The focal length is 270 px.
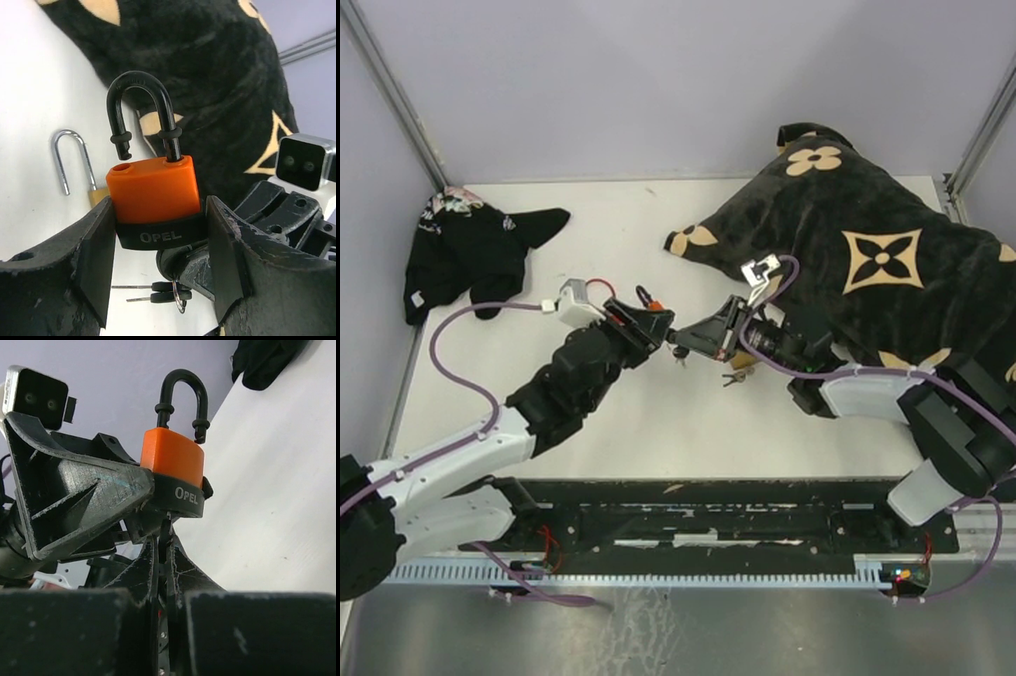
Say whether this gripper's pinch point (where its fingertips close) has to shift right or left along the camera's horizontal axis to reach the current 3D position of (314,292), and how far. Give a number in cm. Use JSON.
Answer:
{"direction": "right", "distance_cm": 2.9}

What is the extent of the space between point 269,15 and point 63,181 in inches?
25.08

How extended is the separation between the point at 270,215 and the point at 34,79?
0.29 m

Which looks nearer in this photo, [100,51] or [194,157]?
[100,51]

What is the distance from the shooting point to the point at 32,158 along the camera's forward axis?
0.30 m

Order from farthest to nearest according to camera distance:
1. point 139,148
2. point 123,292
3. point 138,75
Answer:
point 139,148, point 123,292, point 138,75

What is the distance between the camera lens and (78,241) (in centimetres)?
8.8

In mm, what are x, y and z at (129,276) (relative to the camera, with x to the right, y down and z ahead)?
(-54, 153, 385)

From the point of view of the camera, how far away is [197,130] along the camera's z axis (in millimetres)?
418

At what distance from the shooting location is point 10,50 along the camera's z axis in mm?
298

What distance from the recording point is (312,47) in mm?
747

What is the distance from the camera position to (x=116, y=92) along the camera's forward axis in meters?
0.12

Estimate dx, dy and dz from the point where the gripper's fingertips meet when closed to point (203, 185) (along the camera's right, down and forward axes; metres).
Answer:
(0.062, 0.010, 0.308)

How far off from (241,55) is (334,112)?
44.7 cm

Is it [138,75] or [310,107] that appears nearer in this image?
[138,75]

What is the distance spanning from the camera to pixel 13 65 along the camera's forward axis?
0.30m

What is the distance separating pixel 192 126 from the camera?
0.42m

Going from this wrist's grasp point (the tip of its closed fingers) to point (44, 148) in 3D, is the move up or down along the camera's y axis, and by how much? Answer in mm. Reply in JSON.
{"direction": "up", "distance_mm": 41}

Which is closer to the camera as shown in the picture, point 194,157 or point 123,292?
point 123,292

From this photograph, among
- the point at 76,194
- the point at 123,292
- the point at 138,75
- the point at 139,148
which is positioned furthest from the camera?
the point at 139,148

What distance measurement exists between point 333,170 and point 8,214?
0.30 meters

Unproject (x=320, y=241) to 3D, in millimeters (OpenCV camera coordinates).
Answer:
(113, 54, 202)

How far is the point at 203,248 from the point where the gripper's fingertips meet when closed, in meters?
0.03

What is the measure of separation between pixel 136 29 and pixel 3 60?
0.17 m

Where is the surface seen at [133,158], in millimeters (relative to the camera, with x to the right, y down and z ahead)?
(-55, -15, 437)

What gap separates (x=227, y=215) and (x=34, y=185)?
0.25m

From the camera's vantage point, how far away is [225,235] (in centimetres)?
10.0
